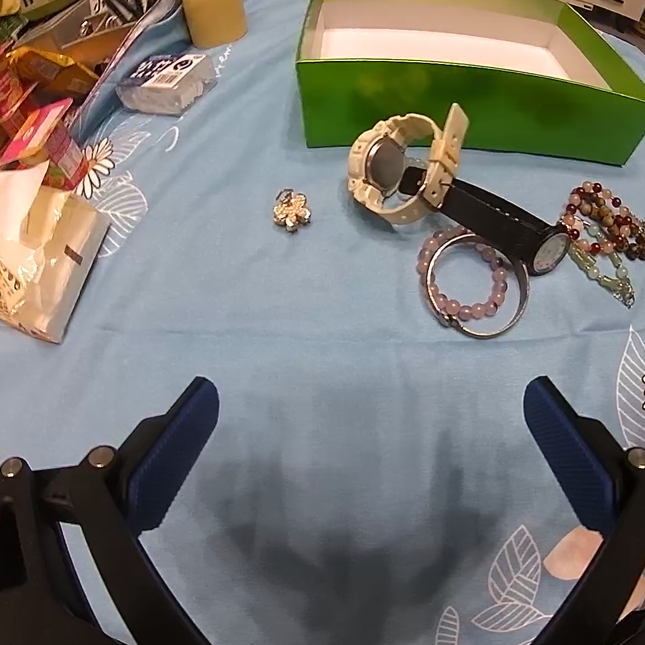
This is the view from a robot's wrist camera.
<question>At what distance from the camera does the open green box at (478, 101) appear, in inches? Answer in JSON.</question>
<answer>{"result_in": 8.5}</answer>
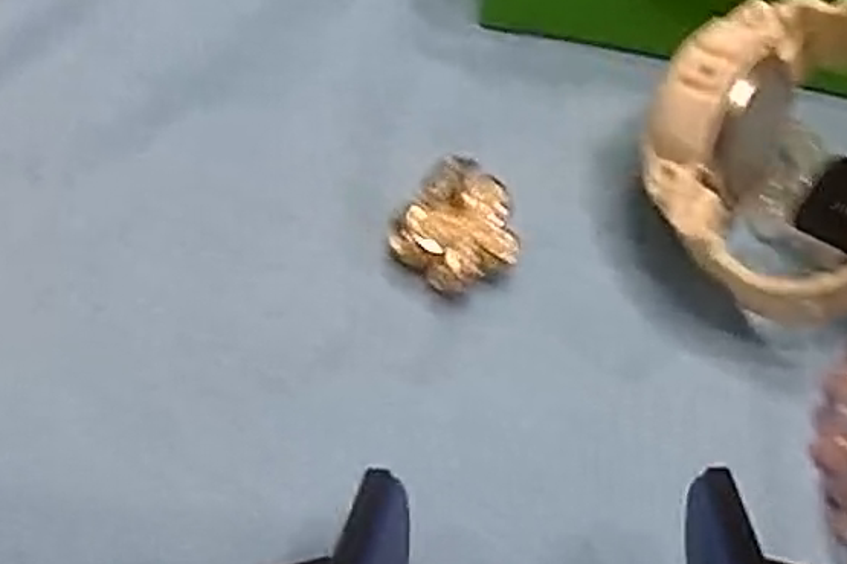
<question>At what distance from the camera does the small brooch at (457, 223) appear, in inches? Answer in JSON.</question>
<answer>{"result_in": 6.6}</answer>
